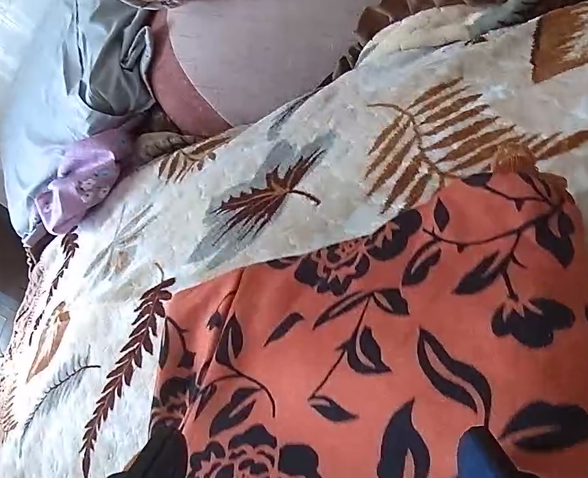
The range from the camera to the spot at pixel <305, 450> is 15.4 cm.
Measured from the camera, the spot at pixel <13, 60> is 80.1 cm away.
Along the camera's viewing axis, the spot at pixel <253, 179> is 41.4 cm out.
The distance between the lens and the spot at pixel <147, 72> is 55.3 cm.
The spot at pixel <223, 167> sits 46.5 cm from the camera.
From the spot at pixel <307, 270> to the spot at pixel <223, 167> it is 28.1 cm.
